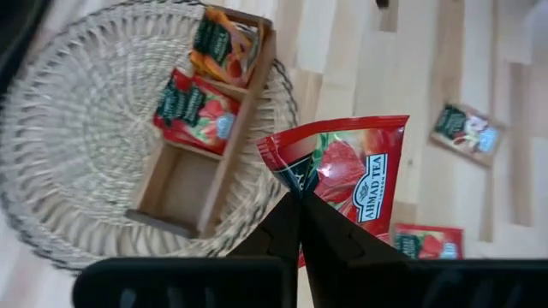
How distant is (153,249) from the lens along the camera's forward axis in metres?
0.31

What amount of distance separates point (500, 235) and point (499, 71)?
0.21 meters

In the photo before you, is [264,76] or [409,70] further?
[409,70]

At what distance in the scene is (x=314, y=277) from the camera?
8.2 centimetres

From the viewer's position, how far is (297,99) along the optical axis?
0.35 meters

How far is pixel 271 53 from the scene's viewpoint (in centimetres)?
33.2

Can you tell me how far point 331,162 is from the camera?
0.12m

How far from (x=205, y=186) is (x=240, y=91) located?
11.5 cm

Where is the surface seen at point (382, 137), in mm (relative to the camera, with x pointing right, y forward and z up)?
(46, 120, 8)

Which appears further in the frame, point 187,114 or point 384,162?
point 187,114

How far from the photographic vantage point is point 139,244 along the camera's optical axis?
312mm

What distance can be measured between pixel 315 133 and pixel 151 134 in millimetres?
284

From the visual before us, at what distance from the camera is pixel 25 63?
0.37 meters

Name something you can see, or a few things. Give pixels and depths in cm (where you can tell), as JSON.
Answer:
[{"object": "wooden tray", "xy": [215, 167]}, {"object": "red tea sachet", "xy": [347, 174], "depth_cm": 11.8}]

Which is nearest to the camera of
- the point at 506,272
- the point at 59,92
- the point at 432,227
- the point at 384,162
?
the point at 506,272

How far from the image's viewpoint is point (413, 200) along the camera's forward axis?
32.3cm

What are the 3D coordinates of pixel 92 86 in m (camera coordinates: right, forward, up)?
(-0.239, 0.357, 0.091)

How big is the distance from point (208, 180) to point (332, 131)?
232 millimetres
